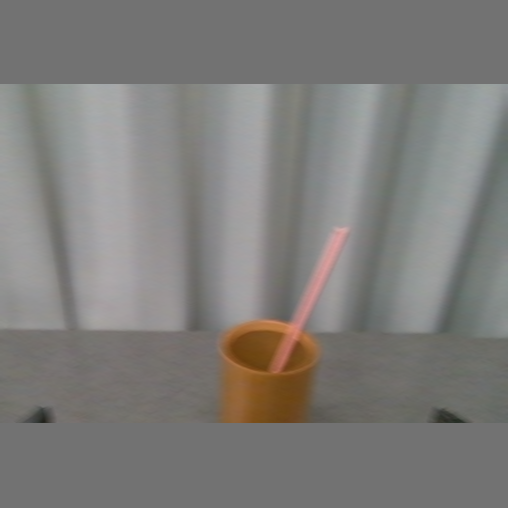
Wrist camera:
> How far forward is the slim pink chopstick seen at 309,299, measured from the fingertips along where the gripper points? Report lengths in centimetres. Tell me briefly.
About 28.5 cm along the axis.
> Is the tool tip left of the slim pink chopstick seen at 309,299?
yes
